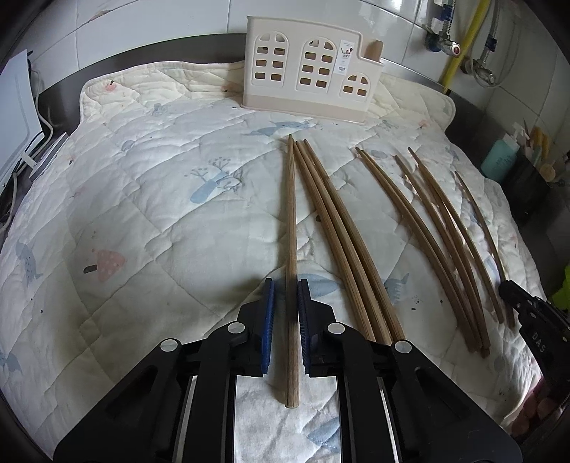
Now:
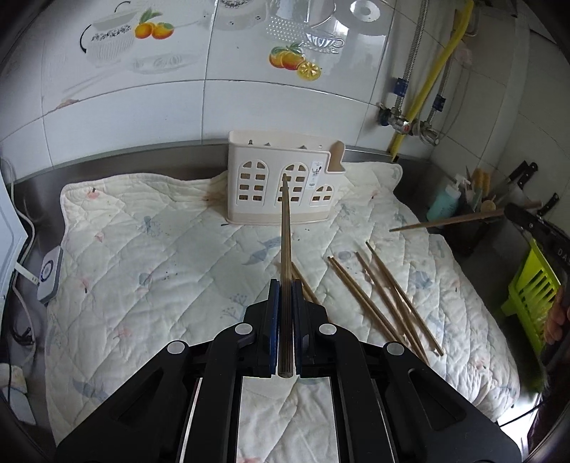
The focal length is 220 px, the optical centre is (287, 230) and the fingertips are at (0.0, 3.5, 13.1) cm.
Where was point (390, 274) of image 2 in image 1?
[439, 187]
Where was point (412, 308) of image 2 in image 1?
[468, 239]
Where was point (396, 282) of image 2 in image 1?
[446, 199]
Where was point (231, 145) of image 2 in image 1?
[249, 18]
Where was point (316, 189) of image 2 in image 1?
[348, 76]
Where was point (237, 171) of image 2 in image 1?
[253, 45]
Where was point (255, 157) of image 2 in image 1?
[274, 29]
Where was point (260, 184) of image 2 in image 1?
[279, 60]
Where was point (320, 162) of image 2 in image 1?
[351, 43]
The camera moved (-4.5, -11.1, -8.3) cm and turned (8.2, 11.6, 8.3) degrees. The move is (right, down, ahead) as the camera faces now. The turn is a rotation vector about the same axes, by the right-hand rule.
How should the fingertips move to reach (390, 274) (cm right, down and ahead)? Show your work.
Same point in image 1: (439, 187)
Lens distortion: too large to triangulate
Depth by eye ≈ 32.8 cm
Right of the camera ≈ 17.0 cm
Down from the camera ≈ 7.2 cm
From the fingertips = (right, down, depth) - fingertips = (17.0, 7.2, 32.8) - (0.0, 3.5, 13.1) = (17.0, 3.7, 19.7) cm
Is that point where the fingertips would close? no
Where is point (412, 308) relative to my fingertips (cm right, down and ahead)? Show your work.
Same point in image 1: (468, 239)
Lens distortion: too large to triangulate
Depth by eye ≈ 28.4 cm
Right of the camera ≈ 19.4 cm
Down from the camera ≈ 12.1 cm
From the fingertips = (right, down, depth) - fingertips = (19.4, 12.1, 28.4) - (0.0, 3.5, 13.1) = (19.4, 8.6, 15.3) cm
Is that point where the fingertips would close? no
